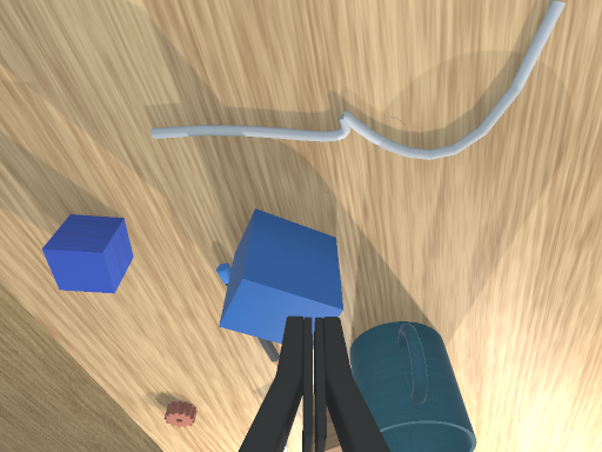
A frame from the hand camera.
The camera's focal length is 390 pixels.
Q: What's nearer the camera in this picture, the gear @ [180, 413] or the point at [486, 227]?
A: The point at [486, 227] is closest.
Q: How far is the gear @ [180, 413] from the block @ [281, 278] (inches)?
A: The distance is about 11.0in.
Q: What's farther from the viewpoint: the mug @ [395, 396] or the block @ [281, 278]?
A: The mug.
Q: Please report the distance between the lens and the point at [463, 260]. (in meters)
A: Close to 0.295m.
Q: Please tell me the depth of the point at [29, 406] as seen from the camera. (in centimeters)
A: Looks like 217.8cm.
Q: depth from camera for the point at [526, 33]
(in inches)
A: That's 7.9in.
